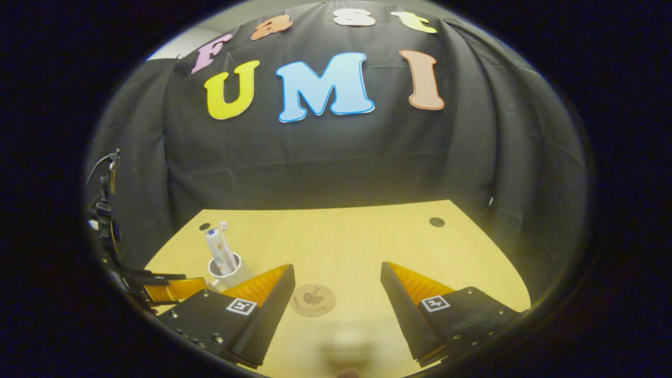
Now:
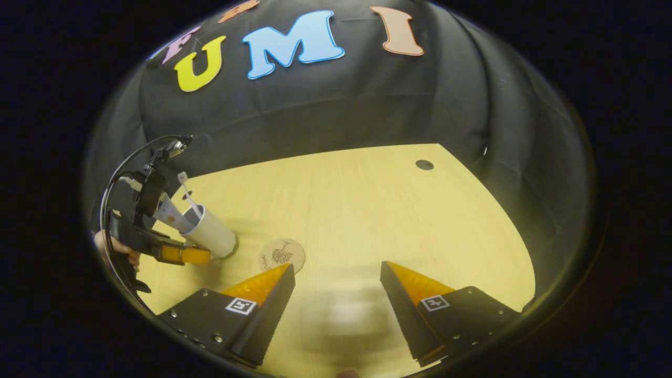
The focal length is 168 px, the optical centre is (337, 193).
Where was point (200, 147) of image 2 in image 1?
[221, 181]
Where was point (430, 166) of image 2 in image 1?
[442, 223]
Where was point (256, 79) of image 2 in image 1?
[287, 123]
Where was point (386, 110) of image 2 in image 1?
[405, 169]
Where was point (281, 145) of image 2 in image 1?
[305, 194]
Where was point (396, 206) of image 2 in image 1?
[413, 261]
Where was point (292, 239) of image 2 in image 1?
[322, 285]
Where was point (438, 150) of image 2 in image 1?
[448, 207]
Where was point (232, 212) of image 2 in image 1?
[257, 255]
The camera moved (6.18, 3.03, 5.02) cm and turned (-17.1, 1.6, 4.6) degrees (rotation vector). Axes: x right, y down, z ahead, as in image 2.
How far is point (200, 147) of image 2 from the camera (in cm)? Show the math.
In image 1: (221, 181)
Lens distortion: too large to triangulate
Estimated depth ~ 60.2 cm
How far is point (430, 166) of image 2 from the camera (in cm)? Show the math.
In image 1: (442, 223)
Lens distortion: too large to triangulate
Estimated depth ~ 44.6 cm
